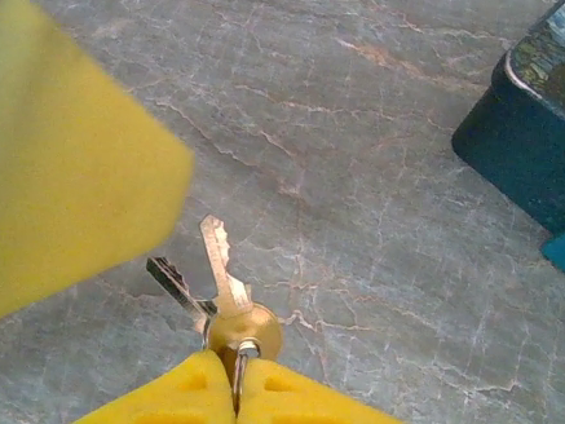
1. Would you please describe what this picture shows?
Yellow gripper fingers hold a ring with keys above a grey veined surface, with a blurry yellow shape on the left and part of a dark teal container with a patterned top on the right.
2. Which of the spot at pixel (141, 251) and the grey table @ (340, 83) is at the greater distance from the camera?
The grey table @ (340, 83).
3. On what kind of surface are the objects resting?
They are on a grey, marble-patterned surface with pale and reddish veins.
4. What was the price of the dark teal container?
The photo does not show its price.
